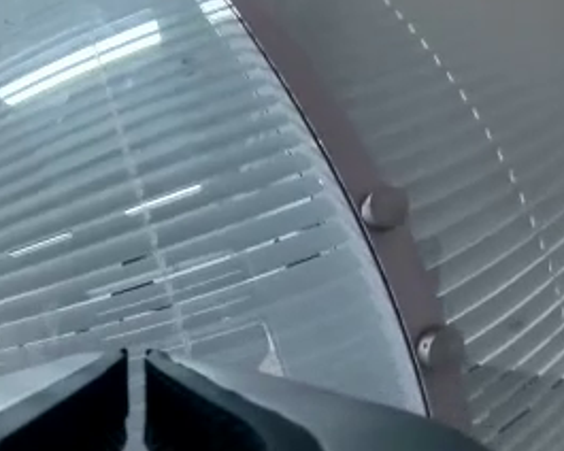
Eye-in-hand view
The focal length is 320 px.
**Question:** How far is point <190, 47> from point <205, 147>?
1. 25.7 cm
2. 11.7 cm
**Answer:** 2. 11.7 cm

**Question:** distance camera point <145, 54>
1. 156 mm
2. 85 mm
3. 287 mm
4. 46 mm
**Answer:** 3. 287 mm

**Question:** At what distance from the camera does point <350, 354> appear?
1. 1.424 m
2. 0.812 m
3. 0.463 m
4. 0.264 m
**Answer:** 4. 0.264 m

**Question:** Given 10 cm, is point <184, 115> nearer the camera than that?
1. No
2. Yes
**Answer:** 1. No

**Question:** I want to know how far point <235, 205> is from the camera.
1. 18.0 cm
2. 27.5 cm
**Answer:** 2. 27.5 cm

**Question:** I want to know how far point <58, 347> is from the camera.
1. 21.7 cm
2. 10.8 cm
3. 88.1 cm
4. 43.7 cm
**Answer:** 1. 21.7 cm

